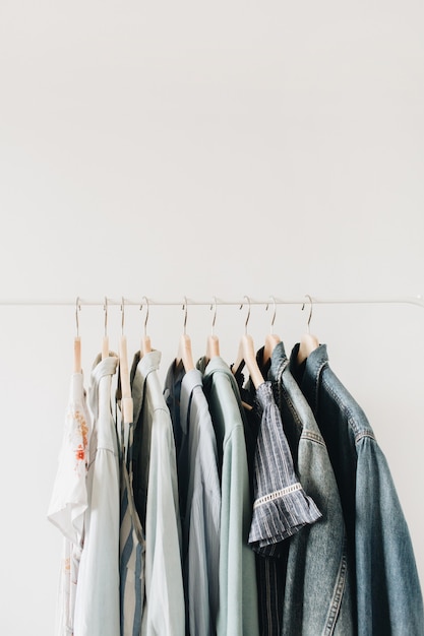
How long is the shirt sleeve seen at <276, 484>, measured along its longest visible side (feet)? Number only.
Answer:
1.0
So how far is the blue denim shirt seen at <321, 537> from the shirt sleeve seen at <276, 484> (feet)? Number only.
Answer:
0.4
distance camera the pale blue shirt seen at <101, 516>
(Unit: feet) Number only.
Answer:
5.6
